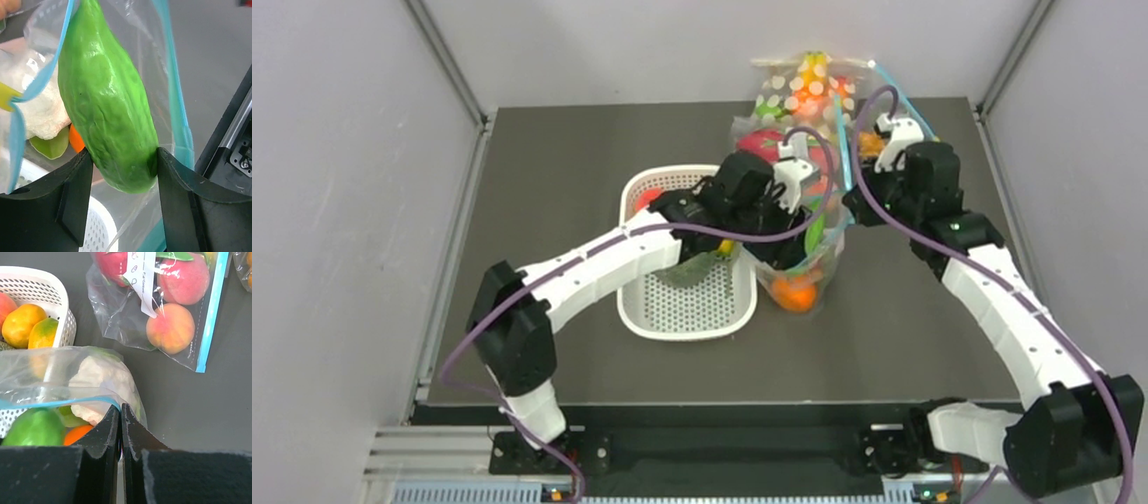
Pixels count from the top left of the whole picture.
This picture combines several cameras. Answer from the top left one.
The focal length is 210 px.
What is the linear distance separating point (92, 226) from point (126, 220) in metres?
0.073

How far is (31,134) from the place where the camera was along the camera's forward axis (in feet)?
0.757

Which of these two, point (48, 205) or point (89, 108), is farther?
point (89, 108)

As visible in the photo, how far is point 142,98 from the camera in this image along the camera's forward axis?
4.65 inches

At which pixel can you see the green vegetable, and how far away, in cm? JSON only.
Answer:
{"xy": [105, 94], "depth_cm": 10.2}

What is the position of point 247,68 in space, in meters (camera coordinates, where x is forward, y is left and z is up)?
(0.418, -0.248, 0.117)

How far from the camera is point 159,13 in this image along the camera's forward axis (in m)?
0.359

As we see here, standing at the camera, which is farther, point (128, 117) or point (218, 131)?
point (218, 131)

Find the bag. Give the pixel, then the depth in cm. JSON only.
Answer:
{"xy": [173, 105], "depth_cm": 36.5}

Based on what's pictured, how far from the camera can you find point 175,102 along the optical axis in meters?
0.366

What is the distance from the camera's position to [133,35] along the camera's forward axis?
0.343 m

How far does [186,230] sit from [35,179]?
0.193 metres

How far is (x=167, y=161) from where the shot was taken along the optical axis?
11.4 centimetres

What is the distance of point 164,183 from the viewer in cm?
11.4

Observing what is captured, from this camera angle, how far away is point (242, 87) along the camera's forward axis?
0.416 m

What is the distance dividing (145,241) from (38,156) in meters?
0.227

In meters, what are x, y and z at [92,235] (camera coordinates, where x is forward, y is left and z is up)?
(0.295, 0.049, -0.159)

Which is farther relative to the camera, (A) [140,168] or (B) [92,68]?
(A) [140,168]

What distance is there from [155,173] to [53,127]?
0.468ft
